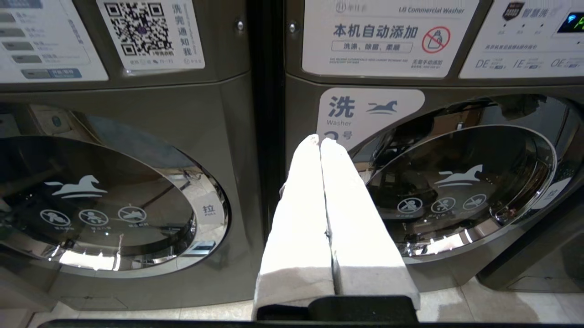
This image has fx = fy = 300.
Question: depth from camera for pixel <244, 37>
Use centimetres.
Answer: It's 38.0 centimetres away.

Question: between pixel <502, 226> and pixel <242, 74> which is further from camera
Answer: Pixel <502, 226> is deeper.

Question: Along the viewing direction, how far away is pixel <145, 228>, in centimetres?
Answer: I'd estimate 64.7 centimetres.

